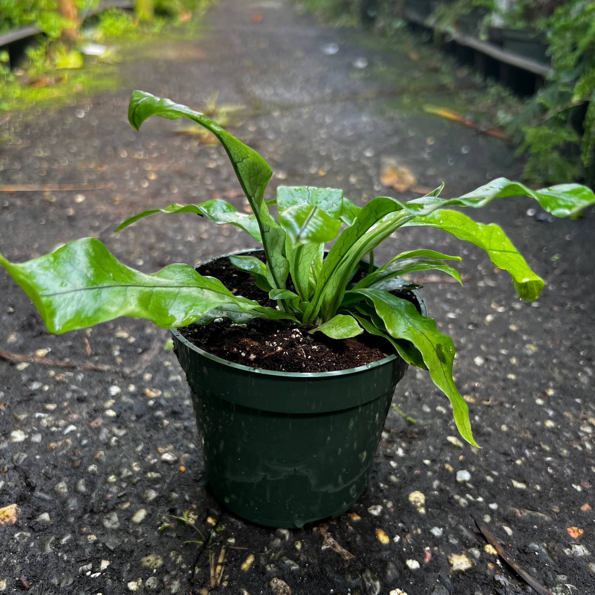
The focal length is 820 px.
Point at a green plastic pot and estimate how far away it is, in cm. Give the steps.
Position in the image: (288, 433)
Edge pixels: (198, 426), (376, 440)
Size in pixels = sqrt((376 - 198)^2 + (440 - 426)^2) = 179 px
True size ≈ 12.0 cm
Distance = focal length * true size / size in pixels = 820 * 12.0 / 179 = 55.0 cm
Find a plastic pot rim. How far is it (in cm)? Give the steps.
Position in the image: (277, 372)
Edge pixels: (170, 330), (395, 358)
Size in pixels = sqrt((395 - 170)^2 + (358 - 330)^2) = 227 px
True size ≈ 14.2 cm
Distance = focal length * true size / size in pixels = 820 * 14.2 / 227 = 51.3 cm
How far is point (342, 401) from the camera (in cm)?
52.4
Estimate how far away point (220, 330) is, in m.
0.572
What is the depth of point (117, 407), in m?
0.719
